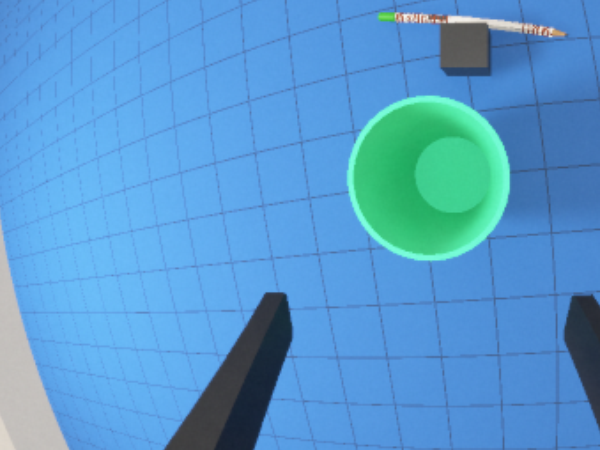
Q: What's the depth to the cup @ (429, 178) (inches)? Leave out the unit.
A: 11.4
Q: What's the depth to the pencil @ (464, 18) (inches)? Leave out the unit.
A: 10.3
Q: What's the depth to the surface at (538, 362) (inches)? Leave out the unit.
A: 10.6
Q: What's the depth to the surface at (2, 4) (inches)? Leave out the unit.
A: 23.3
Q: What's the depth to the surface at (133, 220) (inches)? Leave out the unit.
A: 17.6
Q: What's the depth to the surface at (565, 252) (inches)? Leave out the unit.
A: 10.0
